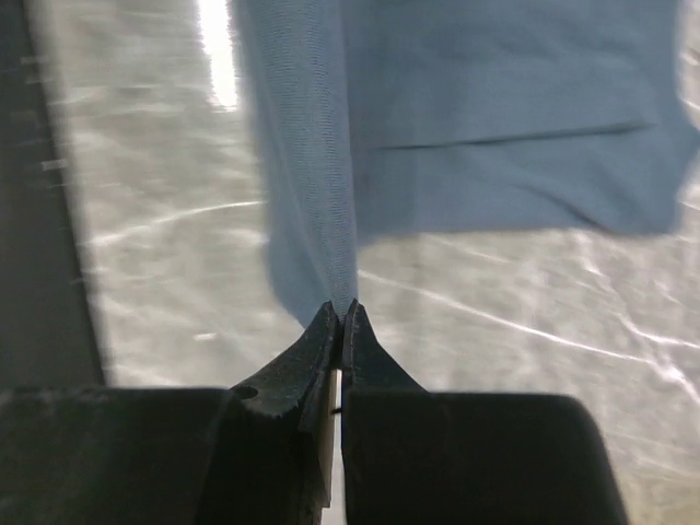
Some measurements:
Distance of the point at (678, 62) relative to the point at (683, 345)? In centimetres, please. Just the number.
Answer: 20.7
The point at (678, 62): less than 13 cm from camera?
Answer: no
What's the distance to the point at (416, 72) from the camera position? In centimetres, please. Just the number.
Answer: 27.5
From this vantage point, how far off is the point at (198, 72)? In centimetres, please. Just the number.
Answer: 27.0
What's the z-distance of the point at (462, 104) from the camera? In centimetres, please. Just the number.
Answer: 28.1
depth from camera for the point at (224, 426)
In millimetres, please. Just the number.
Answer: 34
